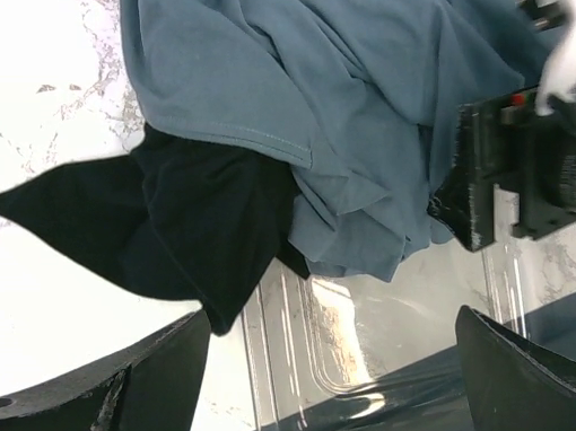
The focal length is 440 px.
Comparing the crumpled slate blue-grey t-shirt @ <341, 96> with the black t-shirt @ <189, 226>, the fingertips are nearer to the black t-shirt.
